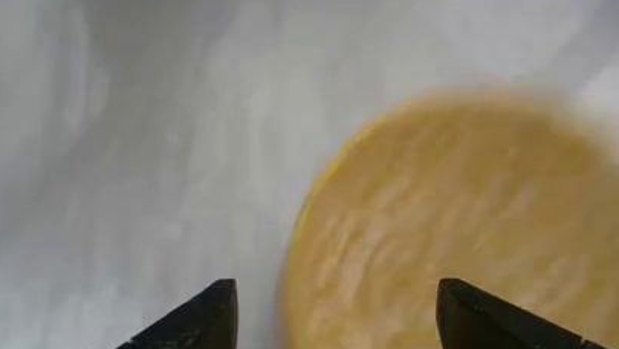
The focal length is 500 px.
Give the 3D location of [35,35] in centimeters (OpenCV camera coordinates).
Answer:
(-13.8, -6.9, 24.9)

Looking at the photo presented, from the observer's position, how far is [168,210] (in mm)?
223

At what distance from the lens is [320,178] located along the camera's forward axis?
23.3 cm

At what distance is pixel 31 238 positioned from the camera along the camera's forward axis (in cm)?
20.9

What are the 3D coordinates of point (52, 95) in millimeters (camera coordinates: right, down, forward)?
(-124, -38, 237)

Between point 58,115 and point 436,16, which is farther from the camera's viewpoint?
point 436,16

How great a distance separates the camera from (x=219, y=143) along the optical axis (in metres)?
0.241

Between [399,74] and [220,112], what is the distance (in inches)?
3.92

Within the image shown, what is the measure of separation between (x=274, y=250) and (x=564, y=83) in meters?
0.195

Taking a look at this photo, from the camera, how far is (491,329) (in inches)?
3.20

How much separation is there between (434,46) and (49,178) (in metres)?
0.213

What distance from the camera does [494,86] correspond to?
284 mm

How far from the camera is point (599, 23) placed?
0.311m

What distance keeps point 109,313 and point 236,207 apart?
7.2 centimetres

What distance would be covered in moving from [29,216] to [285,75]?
14.0 cm

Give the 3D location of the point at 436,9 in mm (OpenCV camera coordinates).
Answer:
(73, -95, 298)

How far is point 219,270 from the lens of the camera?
8.50 inches

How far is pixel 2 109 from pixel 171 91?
0.079 m

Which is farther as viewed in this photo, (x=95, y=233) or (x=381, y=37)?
(x=381, y=37)

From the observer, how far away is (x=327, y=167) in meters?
0.244
